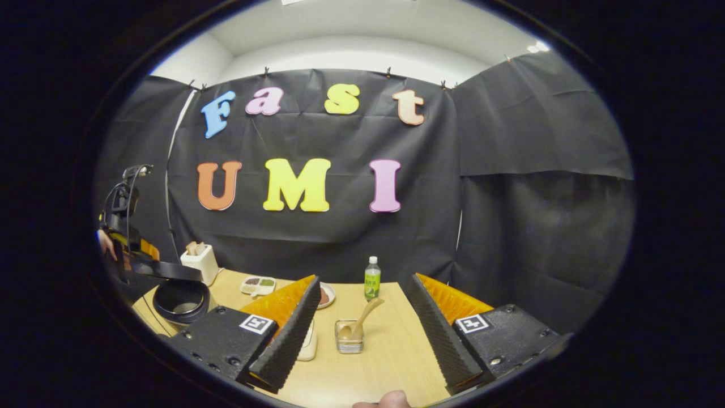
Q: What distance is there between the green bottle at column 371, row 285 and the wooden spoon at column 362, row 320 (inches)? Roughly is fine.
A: 10
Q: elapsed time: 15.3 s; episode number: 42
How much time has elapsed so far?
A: 15.3 s
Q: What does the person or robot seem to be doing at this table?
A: It seems to be a tabletop manipulation task, with the open gripper facing the items on the table.
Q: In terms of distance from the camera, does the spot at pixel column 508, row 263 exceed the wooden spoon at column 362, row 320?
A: Yes
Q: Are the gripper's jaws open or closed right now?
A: Wide open
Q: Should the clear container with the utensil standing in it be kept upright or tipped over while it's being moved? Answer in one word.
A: Upright
